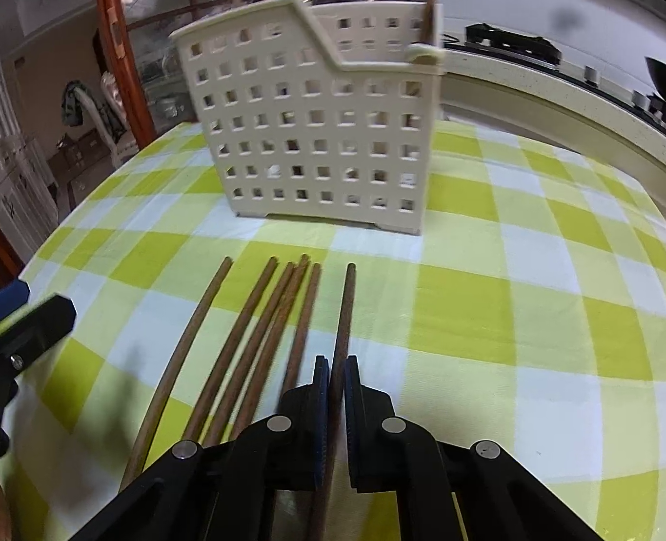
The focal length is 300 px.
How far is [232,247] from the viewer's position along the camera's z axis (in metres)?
0.201

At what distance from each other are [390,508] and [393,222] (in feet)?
0.520

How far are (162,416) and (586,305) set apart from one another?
0.251m

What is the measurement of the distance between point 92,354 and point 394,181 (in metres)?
0.221

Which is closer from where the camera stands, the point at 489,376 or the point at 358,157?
the point at 489,376

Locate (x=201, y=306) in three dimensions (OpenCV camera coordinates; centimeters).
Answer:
(-7.7, 2.0, 16.5)

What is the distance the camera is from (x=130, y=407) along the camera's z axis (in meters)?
0.123

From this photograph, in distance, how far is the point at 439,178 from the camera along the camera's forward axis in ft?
0.788

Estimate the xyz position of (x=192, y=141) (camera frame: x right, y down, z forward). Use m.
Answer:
(-0.208, -0.196, 0.388)

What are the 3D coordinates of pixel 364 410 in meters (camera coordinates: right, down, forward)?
(0.010, 0.043, 0.085)

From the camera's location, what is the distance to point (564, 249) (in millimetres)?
173

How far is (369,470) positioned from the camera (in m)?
0.063

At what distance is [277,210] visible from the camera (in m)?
0.208

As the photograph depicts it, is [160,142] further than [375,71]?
Yes

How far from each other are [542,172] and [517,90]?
7.86 inches

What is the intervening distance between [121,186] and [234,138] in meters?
0.274

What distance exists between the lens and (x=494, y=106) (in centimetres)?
38.9

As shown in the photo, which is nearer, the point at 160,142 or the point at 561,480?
the point at 561,480

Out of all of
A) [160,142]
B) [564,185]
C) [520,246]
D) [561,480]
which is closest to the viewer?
[561,480]

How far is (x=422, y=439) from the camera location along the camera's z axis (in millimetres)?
69

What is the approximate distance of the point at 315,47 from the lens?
117mm

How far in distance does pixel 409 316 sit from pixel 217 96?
0.167 meters

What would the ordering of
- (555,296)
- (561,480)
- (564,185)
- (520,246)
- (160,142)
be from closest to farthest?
(561,480), (555,296), (520,246), (564,185), (160,142)
